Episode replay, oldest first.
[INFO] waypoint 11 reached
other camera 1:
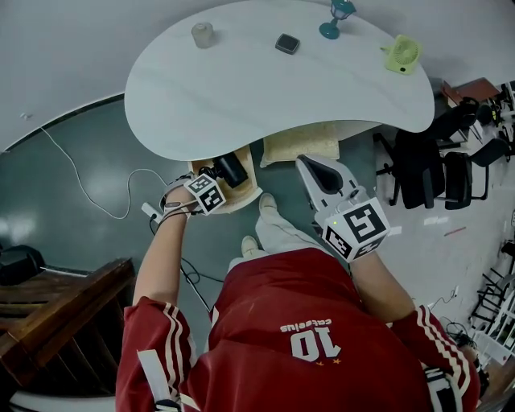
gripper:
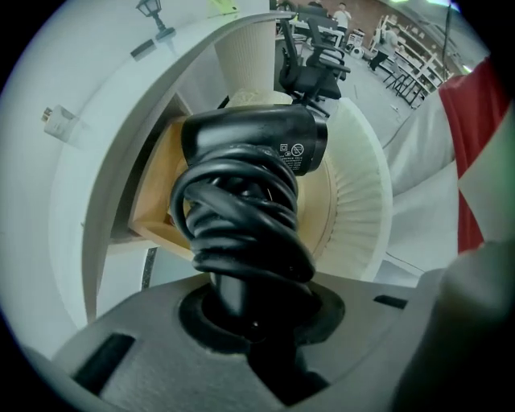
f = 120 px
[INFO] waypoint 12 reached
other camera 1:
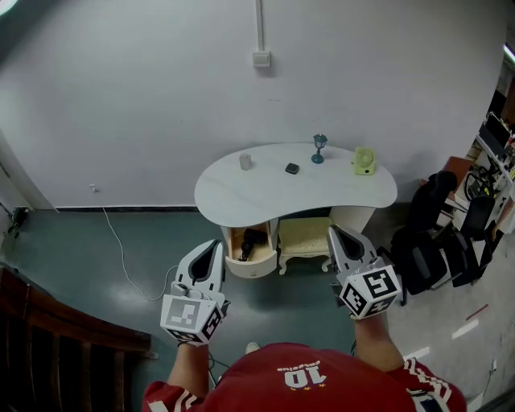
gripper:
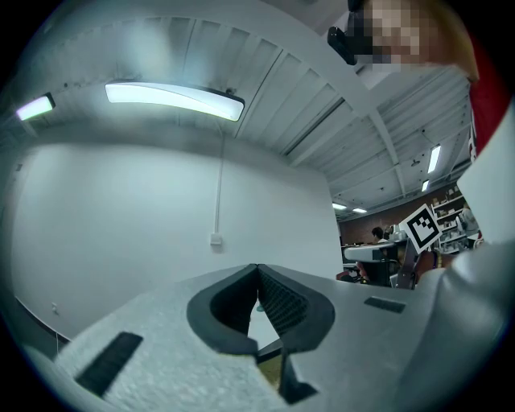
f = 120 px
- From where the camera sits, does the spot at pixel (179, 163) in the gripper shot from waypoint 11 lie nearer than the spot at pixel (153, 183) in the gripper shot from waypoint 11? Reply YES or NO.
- NO.
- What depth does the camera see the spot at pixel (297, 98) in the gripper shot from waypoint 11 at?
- 118.3 cm.
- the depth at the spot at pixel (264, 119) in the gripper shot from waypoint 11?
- 9.4 cm.
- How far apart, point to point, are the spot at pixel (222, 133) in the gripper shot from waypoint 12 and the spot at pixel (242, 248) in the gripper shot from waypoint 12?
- 139.7 cm.
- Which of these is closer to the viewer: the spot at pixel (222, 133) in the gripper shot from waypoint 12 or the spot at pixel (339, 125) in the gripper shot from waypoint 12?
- The spot at pixel (339, 125) in the gripper shot from waypoint 12.
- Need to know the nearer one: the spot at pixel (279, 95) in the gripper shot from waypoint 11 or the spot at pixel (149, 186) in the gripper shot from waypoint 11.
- The spot at pixel (149, 186) in the gripper shot from waypoint 11.
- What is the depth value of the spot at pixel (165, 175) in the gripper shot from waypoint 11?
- 21.8 cm.
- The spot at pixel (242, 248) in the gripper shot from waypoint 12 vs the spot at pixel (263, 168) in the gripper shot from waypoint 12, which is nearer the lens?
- The spot at pixel (242, 248) in the gripper shot from waypoint 12.
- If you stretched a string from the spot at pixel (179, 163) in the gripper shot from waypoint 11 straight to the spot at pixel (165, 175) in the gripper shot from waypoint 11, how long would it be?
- 4.6 cm.
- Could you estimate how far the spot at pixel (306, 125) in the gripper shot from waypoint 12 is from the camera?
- 132.0 cm.
